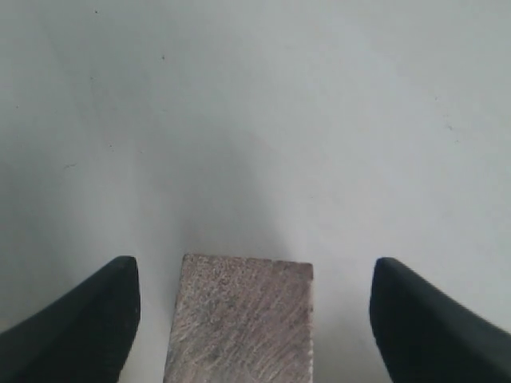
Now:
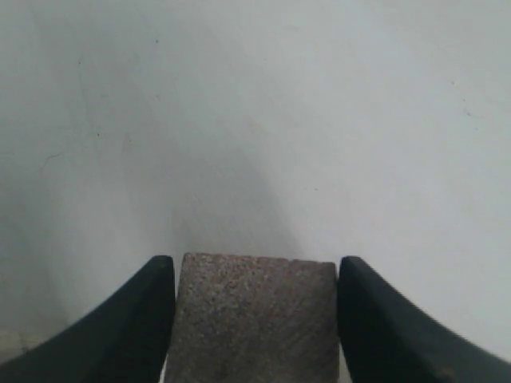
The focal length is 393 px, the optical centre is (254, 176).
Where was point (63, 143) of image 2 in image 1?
[79, 154]
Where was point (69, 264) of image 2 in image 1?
[87, 266]
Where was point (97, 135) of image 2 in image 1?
[110, 146]
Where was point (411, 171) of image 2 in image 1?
[399, 180]
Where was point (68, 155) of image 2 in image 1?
[83, 165]
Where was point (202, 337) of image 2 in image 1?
on the gripper
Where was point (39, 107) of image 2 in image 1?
[55, 120]
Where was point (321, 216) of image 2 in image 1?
[317, 221]
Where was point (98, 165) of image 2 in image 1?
[112, 174]
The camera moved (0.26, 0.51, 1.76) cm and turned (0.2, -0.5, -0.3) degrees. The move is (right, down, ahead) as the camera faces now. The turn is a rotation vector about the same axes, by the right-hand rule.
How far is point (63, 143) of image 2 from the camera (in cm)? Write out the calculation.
Same point in image 1: (79, 154)
Lens distortion: small
Corrected for the turn = (79, 154) rotated by (-0.2, 0.5, 0.3) degrees = (83, 155)
Shift in x = 83 - 63 = 20 px
Pixels from centre = 83 - 254 = -171 px
Depth = (focal length * move right - pixels from centre * move ahead) / shift = (393 * 0.26 - (-171) * 1.76) / 20 = (102.18 - (-300.96)) / 20 = 403.14 / 20 = 20.2 cm
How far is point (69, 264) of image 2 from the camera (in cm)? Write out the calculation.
Same point in image 1: (87, 266)
Lens distortion: small
Corrected for the turn = (87, 266) rotated by (-0.2, 0.5, 0.3) degrees = (90, 266)
Shift in x = 90 - 69 = 21 px
Pixels from centre = 90 - 254 = -164 px
Depth = (focal length * move right - pixels from centre * move ahead) / shift = (393 * 0.26 - (-164) * 1.76) / 21 = (102.18 - (-288.64)) / 21 = 390.82 / 21 = 18.6 cm
